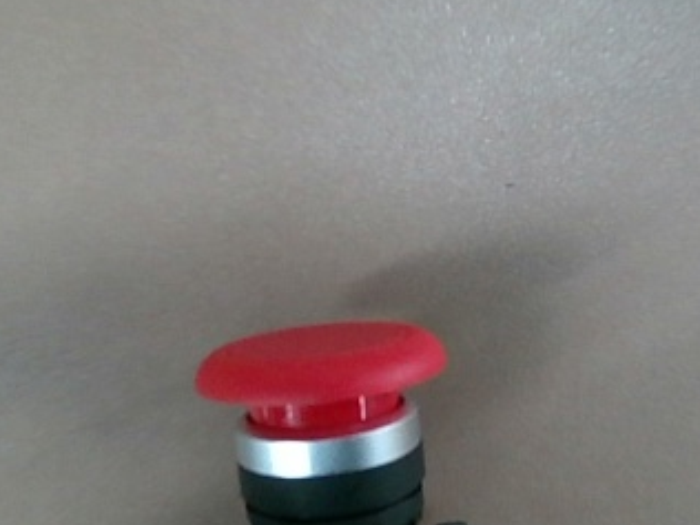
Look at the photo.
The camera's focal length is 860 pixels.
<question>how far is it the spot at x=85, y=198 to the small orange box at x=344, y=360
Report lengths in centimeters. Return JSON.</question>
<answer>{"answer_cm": null}</answer>
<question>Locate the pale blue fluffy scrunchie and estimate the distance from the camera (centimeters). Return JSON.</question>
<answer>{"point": null, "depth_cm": null}</answer>
<question>Find the distance between the red button at x=322, y=364 and the camera. Report lengths in centimeters. Return JSON.</question>
<answer>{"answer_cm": 12.5}</answer>
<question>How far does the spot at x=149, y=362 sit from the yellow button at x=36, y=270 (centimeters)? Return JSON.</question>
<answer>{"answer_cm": null}</answer>
